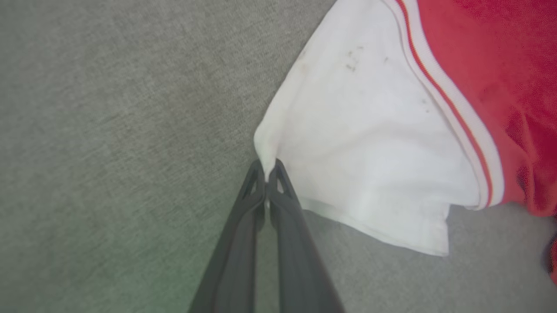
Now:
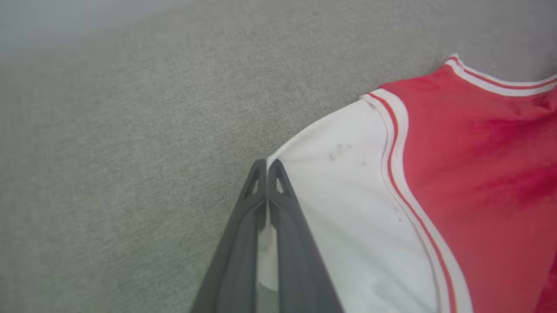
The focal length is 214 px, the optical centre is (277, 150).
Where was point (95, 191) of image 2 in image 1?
out of view
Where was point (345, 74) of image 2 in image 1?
[278, 38]
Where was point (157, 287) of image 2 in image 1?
out of view
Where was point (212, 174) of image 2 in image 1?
[75, 231]
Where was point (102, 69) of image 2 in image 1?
out of view
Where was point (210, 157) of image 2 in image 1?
[67, 204]
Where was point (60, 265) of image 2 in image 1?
out of view
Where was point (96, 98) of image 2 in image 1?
out of view
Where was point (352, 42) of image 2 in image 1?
out of view
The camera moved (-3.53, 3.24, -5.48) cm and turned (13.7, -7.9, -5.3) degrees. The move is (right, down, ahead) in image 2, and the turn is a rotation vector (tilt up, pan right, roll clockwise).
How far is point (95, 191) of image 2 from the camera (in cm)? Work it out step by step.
In image 1: out of view, so can't triangulate
Depth by eye ≈ 14.0 cm
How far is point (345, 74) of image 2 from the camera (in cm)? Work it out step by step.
In image 1: (278, 38)
Lens distortion: small
Without the rotation = (278, 38) rotated by (-13.7, 7.9, 5.3) degrees = (314, 98)
Shift in x = 314 - 345 = -31 px
Pixels from centre = 314 - 277 = 37 px
Depth = (focal length * move right - pixels from centre * move ahead) / shift = (214 * (-3.53) - 37 * (-5.48)) / (-31) = (-755.42 - (-202.76)) / (-31) = -552.66 / (-31) = 17.8 cm
